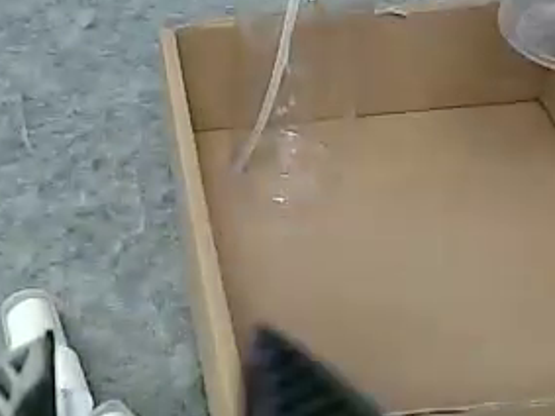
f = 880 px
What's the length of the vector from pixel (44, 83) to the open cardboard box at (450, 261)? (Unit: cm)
roughly 15.4 cm
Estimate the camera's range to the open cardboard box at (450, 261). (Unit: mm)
287 mm from the camera.
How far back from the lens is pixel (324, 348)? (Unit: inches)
10.4 in from the camera.
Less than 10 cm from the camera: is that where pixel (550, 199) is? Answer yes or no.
no
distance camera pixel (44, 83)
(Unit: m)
Depth: 0.314 m.
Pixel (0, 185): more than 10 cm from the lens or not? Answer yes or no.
yes
